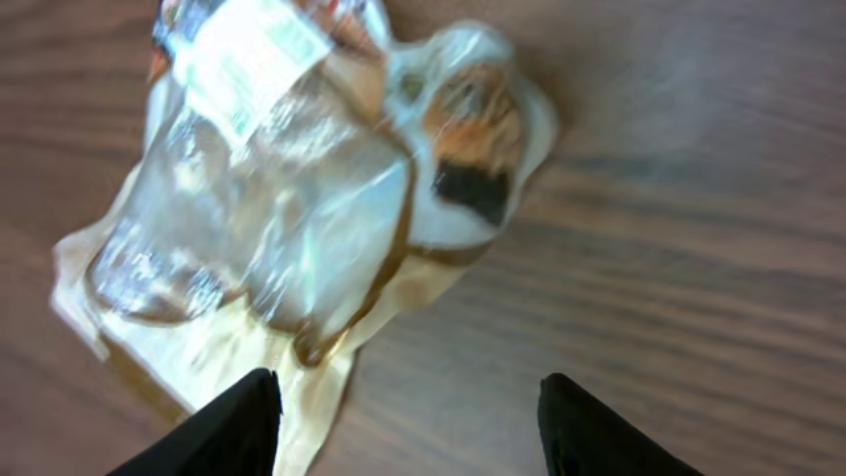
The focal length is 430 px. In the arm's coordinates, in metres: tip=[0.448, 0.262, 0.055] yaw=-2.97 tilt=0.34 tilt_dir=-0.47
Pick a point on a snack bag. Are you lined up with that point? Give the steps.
Snack bag: pixel (348, 144)
Where the gripper would land: (466, 298)
Gap right in the picture ≈ -0.031 m
Gap up in the picture ≈ 0.053 m
Picture right, in the arm's axes = (cos(yaw), sin(yaw)) = (cos(-2.97), sin(-2.97)) = (-0.985, -0.171)
Picture up, in the arm's axes = (-sin(yaw), cos(yaw)) = (0.171, -0.985)
Move = gap right × picture right + gap up × picture up = -0.031 × (-0.985, -0.171) + 0.053 × (0.171, -0.985) = (0.040, -0.047) m
Target = tip + move = (0.448, 0.262) + (0.040, -0.047) = (0.488, 0.215) m
Length of the move = √(0.040² + (-0.047)²) = 0.062 m
Lined up (within 0.02 m)? 0.062 ≥ 0.02, so no
